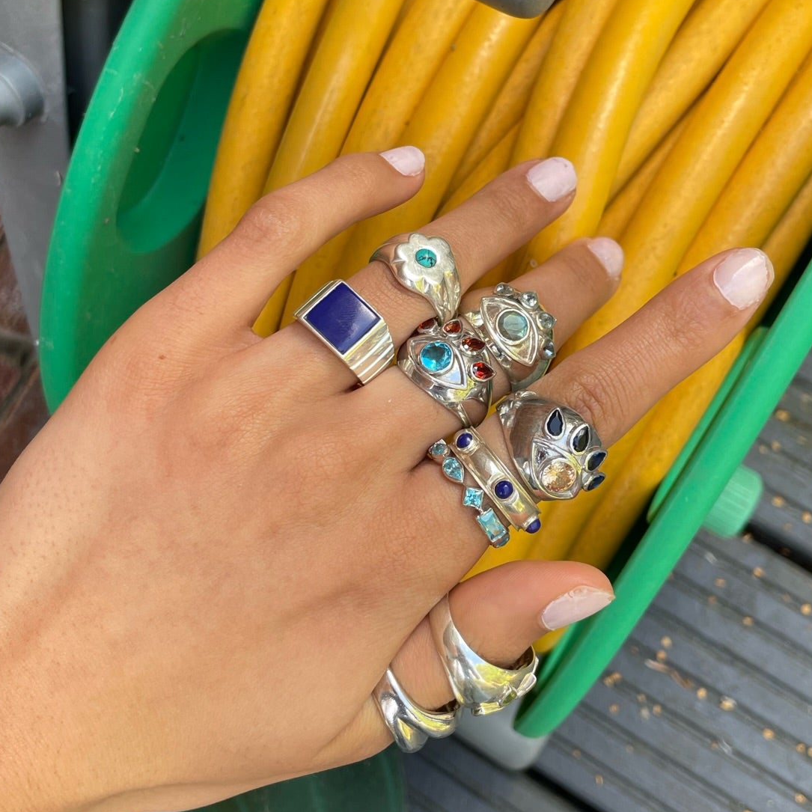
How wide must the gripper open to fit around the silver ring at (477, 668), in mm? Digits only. 20
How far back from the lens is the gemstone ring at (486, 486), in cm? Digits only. 35.7
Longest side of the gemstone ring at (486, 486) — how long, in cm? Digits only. 2.8
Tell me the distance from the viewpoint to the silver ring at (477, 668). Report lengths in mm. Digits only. 356
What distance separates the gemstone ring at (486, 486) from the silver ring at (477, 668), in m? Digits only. 0.041
